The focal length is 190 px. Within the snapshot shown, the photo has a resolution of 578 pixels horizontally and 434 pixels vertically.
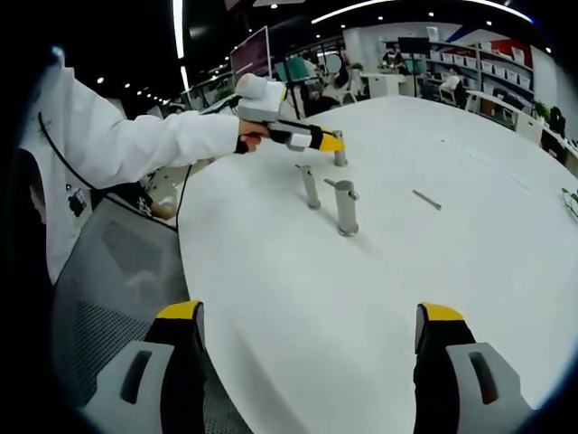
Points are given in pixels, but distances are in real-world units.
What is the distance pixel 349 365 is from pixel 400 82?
4225 millimetres

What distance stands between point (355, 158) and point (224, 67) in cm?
570.3

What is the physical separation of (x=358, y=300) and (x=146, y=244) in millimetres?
309

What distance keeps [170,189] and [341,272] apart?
10.653 ft

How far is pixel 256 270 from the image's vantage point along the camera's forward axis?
0.21 m

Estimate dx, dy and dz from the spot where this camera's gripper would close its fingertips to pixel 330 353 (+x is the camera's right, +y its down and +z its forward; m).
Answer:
(0.021, 0.049, 0.007)

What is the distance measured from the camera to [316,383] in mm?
115

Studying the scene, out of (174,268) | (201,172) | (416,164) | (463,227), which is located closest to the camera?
(463,227)

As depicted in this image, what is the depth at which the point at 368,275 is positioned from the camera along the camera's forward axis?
17.8cm

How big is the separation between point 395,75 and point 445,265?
385.9 centimetres

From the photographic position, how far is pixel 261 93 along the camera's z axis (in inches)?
8.95

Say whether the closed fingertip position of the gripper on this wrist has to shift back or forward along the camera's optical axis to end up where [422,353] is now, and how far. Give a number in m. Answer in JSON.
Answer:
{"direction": "back", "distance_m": 0.062}

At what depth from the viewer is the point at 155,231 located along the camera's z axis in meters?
0.27

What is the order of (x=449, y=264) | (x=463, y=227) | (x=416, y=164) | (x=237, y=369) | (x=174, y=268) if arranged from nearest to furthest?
(x=237, y=369), (x=449, y=264), (x=463, y=227), (x=174, y=268), (x=416, y=164)

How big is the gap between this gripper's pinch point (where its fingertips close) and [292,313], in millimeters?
51

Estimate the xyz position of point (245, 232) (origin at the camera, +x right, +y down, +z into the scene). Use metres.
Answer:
(-0.080, 0.016, 0.266)

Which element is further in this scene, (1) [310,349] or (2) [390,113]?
(2) [390,113]

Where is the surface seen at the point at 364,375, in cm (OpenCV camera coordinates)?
(5.1, 12.4, 11.1)

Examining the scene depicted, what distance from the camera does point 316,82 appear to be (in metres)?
2.23

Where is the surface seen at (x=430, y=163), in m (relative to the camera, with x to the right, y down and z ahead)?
(0.243, -0.110, 0.289)

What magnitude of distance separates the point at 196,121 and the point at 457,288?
39.9 cm

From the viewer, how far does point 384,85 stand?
2446 millimetres

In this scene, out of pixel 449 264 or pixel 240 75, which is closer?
pixel 449 264

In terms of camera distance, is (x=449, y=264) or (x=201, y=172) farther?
(x=201, y=172)

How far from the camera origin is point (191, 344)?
0.06 metres

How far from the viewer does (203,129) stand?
0.24 meters

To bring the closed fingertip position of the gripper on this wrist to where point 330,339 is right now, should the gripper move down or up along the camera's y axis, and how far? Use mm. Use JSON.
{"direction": "down", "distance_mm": 40}
